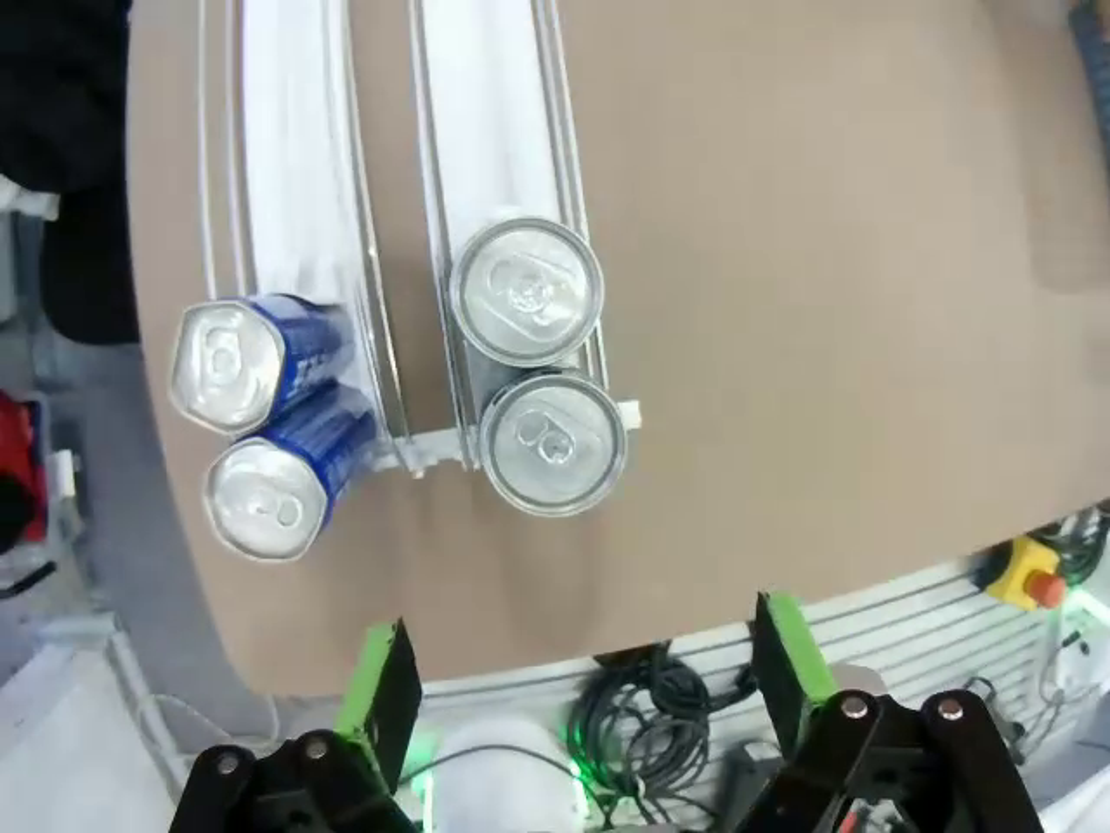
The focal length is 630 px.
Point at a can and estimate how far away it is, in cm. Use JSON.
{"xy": [526, 290], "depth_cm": 22.1}
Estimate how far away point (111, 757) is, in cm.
114.1
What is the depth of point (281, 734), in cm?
137.3
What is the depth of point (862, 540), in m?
0.42
